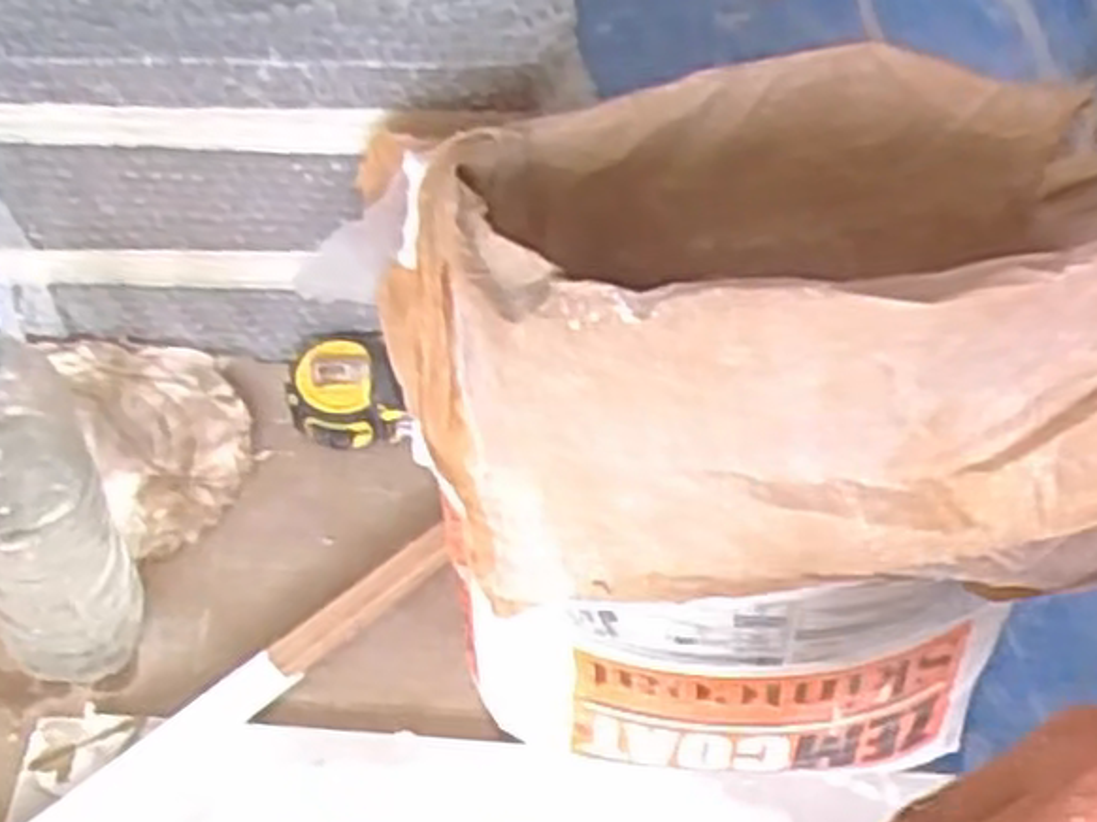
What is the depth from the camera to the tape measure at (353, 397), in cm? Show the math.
Edge pixels: (285, 391), (400, 391)
True size across the line of sight: about 7.0 cm
Apparent size = 400 - 285 = 115 px
Focal length: about 1320 px
Distance from the camera = focal length * true size / apparent size = 1320 * 7.0 / 115 = 80.3 cm
